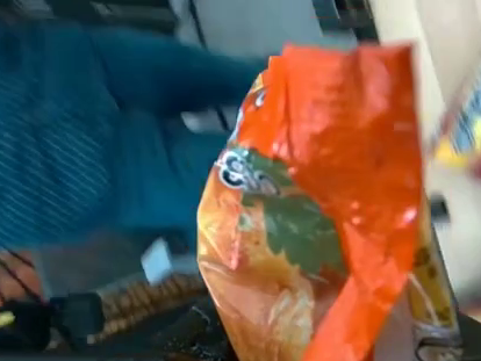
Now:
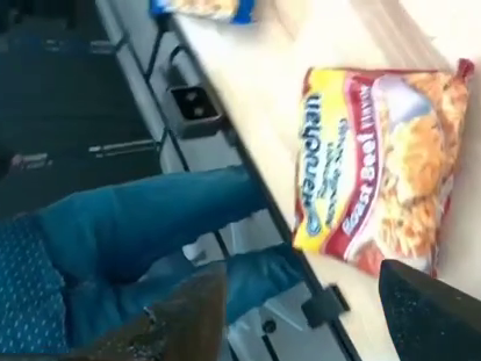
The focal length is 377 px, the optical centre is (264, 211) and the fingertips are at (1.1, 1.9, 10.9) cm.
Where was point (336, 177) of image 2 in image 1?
out of view
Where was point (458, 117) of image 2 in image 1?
out of view
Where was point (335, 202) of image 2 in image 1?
out of view
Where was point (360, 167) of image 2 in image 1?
out of view
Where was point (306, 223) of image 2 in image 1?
[453, 138]
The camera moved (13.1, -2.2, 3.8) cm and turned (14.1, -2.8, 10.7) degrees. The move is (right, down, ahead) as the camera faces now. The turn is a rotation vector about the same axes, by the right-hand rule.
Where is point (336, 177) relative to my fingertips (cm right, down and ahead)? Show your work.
In image 1: out of view, so can't triangulate
Estimated depth ≈ 22.4 cm
Right of the camera = (x - centre x) × depth / focal length = (336 - 264) × 22.4 / 377 = 4.3 cm
Down from the camera = (y - centre y) × depth / focal length = (177 - 211) × 22.4 / 377 = -2.0 cm
From the fingertips = (right, down, depth) - fingertips = (4.3, -2.0, 22.4) - (1.1, 1.9, 10.9) = (3.2, -3.9, 11.5) cm
Between the fingers? no
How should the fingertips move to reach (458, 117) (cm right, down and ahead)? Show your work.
In image 1: out of view, so can't triangulate
Estimated depth ≈ 17.5 cm
Right of the camera = (x - centre x) × depth / focal length = (458 - 264) × 17.5 / 377 = 9.0 cm
Down from the camera = (y - centre y) × depth / focal length = (117 - 211) × 17.5 / 377 = -4.4 cm
From the fingertips = (right, down, depth) - fingertips = (9.0, -4.4, 17.5) - (1.1, 1.9, 10.9) = (7.9, -6.3, 6.6) cm
Between the fingers? no
